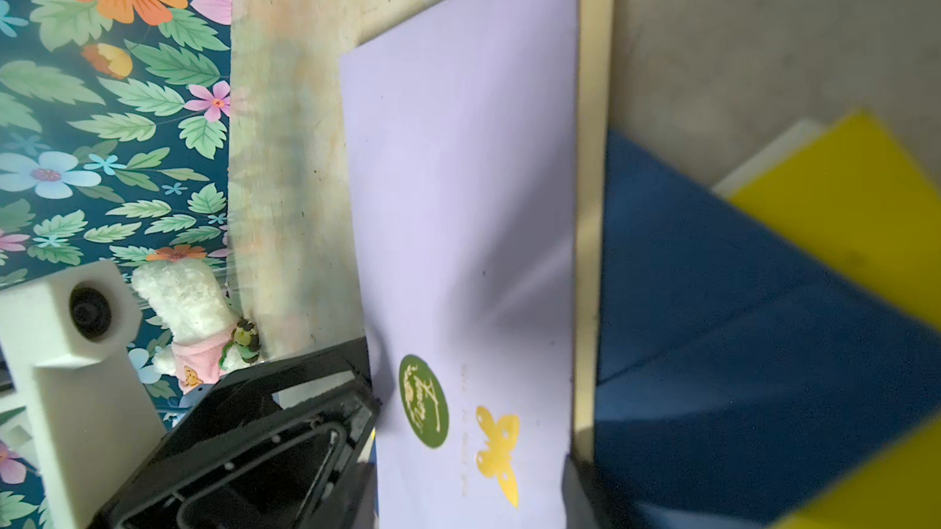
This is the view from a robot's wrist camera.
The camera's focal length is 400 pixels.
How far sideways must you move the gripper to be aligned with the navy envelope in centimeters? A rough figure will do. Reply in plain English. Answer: Taken left-right from the claw, the navy envelope is located 5 centimeters to the right.
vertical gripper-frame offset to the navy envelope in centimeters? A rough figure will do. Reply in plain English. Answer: For the arm to point straight at the navy envelope, its up/down shift in the gripper's own frame is 5 centimeters up.
